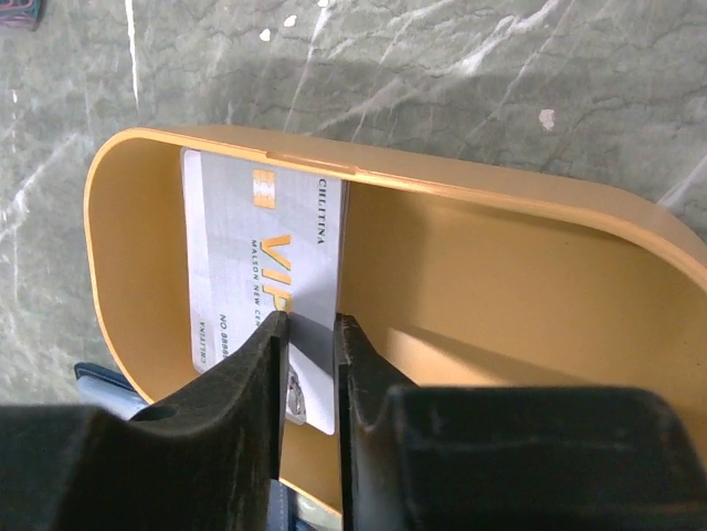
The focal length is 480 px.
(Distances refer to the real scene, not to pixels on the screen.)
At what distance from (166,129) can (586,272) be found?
0.401 feet

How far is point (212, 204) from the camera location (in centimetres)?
15.1

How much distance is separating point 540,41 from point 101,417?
0.12m

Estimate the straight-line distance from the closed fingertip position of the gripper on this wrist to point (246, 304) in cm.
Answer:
2.5

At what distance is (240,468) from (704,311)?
0.366 feet

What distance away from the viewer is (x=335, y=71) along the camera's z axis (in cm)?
14.8

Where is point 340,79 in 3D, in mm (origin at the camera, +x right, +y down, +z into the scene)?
(-4, -57, 147)

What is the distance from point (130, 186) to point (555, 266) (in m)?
0.14

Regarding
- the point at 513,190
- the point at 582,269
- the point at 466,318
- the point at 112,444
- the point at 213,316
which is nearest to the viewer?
the point at 112,444

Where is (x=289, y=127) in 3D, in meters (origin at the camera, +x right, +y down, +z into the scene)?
(-0.022, -0.047, 0.162)

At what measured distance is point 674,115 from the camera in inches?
4.32

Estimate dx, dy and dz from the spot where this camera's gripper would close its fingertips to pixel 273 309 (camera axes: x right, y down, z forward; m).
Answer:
(-0.013, -0.004, 0.003)

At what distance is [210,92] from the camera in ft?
0.57

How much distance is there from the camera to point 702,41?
10.4 cm

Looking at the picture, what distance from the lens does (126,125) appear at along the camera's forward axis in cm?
20.4

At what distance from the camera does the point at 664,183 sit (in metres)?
0.11

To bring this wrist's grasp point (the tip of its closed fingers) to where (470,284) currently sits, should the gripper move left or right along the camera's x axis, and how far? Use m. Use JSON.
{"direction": "right", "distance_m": 0.047}

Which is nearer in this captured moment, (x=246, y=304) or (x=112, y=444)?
(x=112, y=444)

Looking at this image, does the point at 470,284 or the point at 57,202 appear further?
the point at 57,202

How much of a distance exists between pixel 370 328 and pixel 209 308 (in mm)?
58

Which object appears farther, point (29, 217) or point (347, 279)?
point (29, 217)

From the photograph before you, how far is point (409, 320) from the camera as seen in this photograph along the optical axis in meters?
0.16

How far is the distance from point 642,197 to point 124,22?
19.4 centimetres

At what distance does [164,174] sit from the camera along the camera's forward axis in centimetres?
17.4

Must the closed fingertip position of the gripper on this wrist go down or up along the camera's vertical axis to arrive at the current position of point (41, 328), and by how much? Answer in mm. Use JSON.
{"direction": "down", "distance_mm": 23}

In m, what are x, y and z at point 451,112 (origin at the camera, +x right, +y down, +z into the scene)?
(0.027, -0.043, 0.134)

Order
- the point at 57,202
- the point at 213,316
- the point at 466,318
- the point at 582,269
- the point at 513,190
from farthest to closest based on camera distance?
the point at 57,202, the point at 213,316, the point at 466,318, the point at 582,269, the point at 513,190
